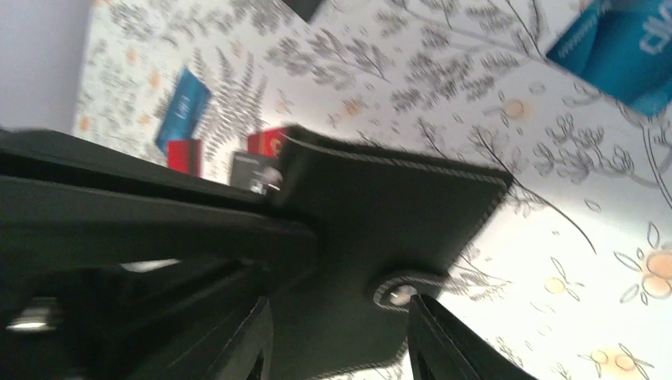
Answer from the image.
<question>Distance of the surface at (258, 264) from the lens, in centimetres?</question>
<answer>Roughly 9.5 centimetres.</answer>
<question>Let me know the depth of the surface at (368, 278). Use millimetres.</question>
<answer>It's 113 millimetres away.</answer>
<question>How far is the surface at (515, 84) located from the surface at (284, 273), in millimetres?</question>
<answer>Somewhere around 152 millimetres.</answer>
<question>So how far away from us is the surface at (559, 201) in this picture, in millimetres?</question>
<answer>Depth: 162 millimetres.</answer>
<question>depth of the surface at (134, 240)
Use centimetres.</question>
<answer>Looks like 7.1 centimetres.</answer>
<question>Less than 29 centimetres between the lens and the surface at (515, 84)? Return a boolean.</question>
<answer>true</answer>
